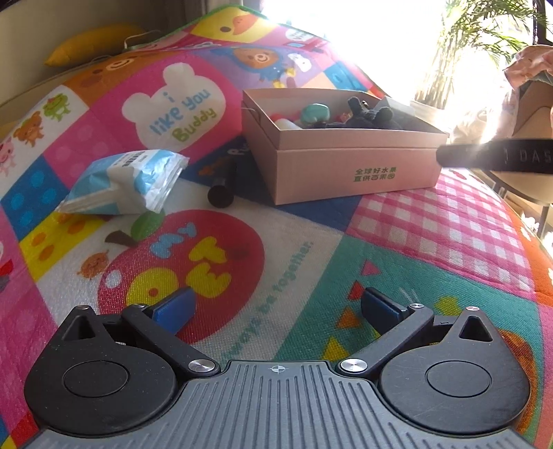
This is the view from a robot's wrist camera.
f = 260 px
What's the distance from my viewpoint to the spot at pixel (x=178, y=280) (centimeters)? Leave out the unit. 16.5
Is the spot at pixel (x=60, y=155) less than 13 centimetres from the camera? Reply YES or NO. NO
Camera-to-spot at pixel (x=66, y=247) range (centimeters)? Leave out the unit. 18.5
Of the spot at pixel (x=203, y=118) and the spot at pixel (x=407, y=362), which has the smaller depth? spot at pixel (x=407, y=362)
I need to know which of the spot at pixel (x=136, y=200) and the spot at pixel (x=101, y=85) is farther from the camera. spot at pixel (x=101, y=85)
